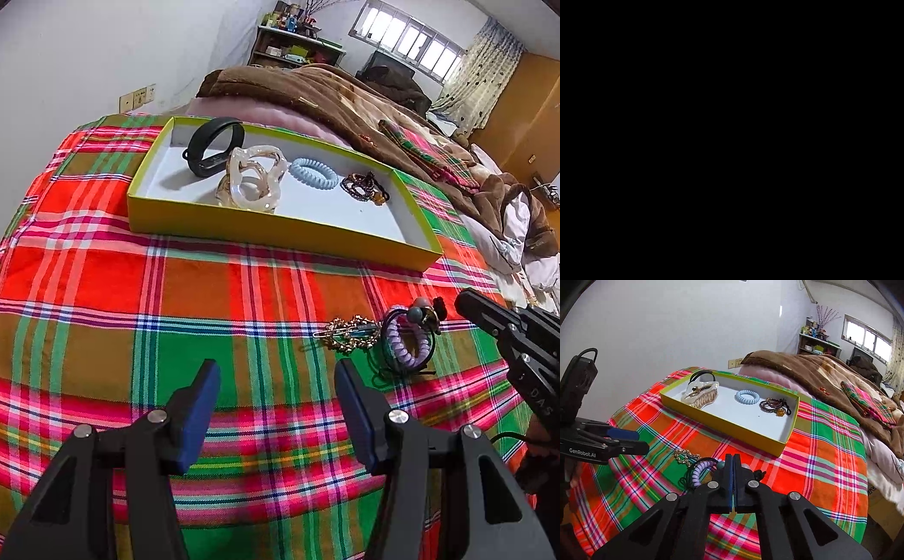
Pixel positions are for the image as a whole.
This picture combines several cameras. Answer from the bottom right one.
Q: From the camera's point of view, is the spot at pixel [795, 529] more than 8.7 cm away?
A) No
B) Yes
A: A) No
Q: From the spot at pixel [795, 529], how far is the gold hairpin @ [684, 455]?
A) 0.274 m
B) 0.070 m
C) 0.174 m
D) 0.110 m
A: C) 0.174 m
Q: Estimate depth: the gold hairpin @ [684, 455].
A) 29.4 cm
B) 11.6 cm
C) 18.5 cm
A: C) 18.5 cm
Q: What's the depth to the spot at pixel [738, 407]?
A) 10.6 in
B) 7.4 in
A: A) 10.6 in
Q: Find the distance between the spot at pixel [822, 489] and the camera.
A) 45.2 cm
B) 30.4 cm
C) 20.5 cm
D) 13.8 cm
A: D) 13.8 cm
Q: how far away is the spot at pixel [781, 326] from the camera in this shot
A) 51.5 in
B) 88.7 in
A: A) 51.5 in
